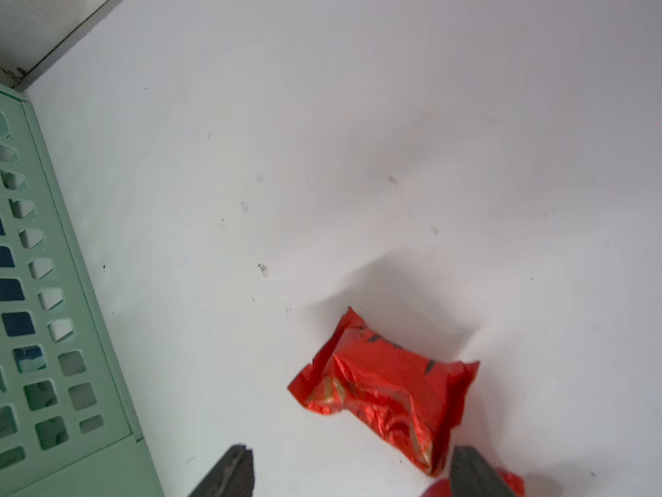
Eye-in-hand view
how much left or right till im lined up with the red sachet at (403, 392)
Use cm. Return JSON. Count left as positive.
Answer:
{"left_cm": -2.5}
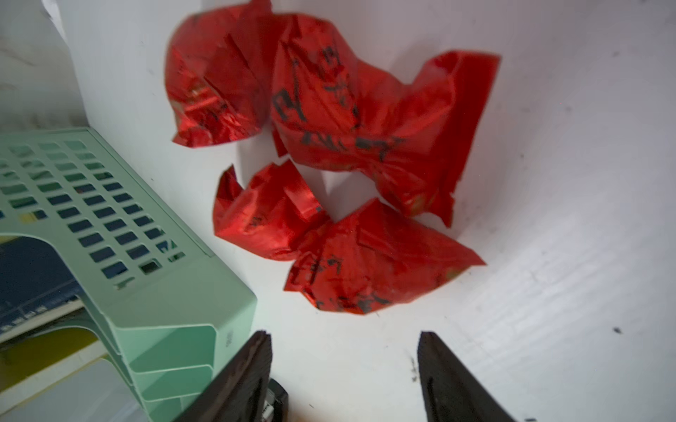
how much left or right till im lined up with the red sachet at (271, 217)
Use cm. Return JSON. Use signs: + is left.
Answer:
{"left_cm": 3.4}
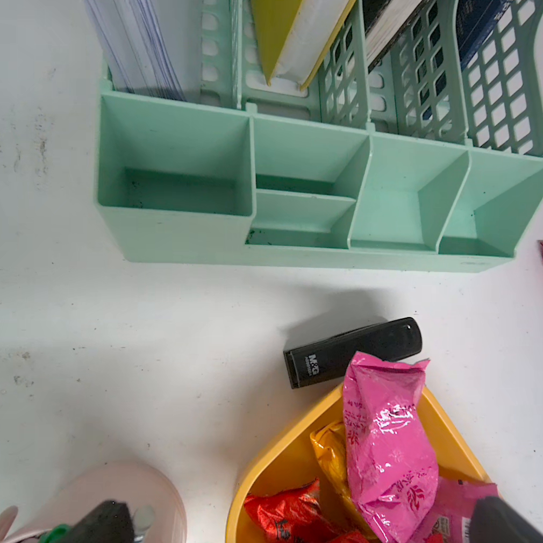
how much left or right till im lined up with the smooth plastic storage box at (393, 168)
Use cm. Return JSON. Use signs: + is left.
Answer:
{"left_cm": -7.0}
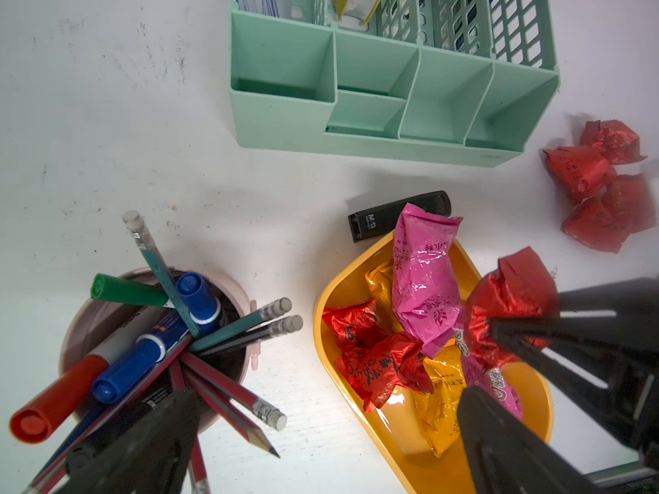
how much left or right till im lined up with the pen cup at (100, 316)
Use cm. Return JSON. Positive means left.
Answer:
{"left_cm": 13.9}
